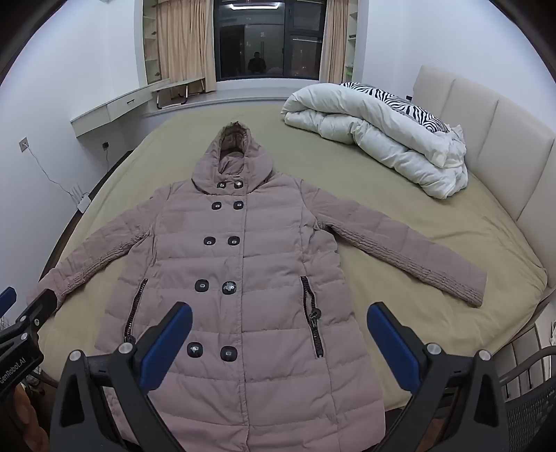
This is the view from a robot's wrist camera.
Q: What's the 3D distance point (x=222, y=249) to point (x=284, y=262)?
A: Approx. 14.8 cm
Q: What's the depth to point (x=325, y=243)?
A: Approx. 49.0 cm
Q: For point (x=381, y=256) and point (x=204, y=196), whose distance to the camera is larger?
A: Point (x=204, y=196)
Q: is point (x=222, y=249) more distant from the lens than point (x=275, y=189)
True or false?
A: False
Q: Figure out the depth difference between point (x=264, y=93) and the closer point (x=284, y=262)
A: Approx. 173.7 cm
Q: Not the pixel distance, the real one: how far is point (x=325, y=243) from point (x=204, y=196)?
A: Approx. 38.7 cm
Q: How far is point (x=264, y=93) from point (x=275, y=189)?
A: Approx. 228.5 cm
